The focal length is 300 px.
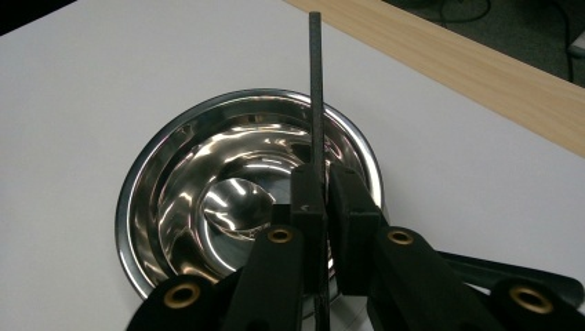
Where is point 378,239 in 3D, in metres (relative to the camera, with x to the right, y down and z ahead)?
(0.020, 0.017, 0.069)

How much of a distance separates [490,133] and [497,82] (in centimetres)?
8.8

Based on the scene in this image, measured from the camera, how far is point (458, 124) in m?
0.229

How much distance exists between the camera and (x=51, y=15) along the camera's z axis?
354 millimetres

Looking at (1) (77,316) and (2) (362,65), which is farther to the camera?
(2) (362,65)

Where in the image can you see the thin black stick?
[316,83]

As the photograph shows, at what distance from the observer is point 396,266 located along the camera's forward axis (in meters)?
0.060

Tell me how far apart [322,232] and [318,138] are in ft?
0.158

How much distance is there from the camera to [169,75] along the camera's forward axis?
0.283 meters

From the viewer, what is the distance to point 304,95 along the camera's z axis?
0.188 m

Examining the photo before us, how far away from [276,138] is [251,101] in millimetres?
29

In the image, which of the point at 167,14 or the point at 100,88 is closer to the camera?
the point at 100,88

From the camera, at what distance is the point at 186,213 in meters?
0.186

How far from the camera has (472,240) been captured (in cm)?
18.4

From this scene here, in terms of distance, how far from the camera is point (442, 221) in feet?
0.630

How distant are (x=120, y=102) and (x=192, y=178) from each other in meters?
0.136

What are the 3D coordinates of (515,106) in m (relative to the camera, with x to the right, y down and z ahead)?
(0.196, -0.051, 0.262)

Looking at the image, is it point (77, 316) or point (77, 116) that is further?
point (77, 116)
